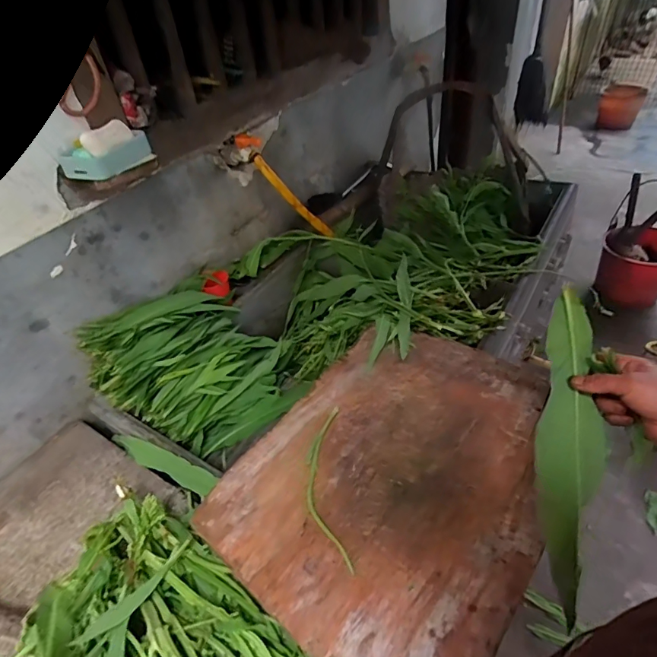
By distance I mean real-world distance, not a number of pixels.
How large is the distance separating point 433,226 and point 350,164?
334mm

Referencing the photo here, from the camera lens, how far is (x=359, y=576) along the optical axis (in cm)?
49.4

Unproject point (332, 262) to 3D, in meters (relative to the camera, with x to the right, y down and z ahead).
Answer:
(0.010, -0.160, 1.064)

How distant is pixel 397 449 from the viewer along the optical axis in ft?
1.992

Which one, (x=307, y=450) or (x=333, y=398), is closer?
(x=307, y=450)

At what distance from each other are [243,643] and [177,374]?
0.418m

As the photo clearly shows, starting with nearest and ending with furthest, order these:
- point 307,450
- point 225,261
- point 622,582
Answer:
point 307,450 < point 225,261 < point 622,582

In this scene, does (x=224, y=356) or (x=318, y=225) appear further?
(x=318, y=225)

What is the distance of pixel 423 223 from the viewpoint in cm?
121.1

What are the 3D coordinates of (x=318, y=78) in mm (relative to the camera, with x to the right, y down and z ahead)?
(-23, -600, 1047)

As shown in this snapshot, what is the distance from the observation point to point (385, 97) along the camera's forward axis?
1.337 metres

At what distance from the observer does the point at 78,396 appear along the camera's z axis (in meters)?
0.781

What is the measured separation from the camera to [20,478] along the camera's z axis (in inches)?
28.18

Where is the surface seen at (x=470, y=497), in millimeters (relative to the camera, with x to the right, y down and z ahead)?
(175, 209, 539)

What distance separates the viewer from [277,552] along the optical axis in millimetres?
531

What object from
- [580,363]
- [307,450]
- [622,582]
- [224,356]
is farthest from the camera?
[622,582]

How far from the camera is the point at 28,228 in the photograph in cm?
63.6

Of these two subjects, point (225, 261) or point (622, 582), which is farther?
point (622, 582)

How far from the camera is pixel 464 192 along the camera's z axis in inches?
46.31

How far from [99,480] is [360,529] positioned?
42.7 centimetres

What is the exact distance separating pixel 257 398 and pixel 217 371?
0.299 ft

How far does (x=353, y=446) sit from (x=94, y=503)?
40.2 cm

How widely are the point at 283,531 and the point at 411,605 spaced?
6.74 inches
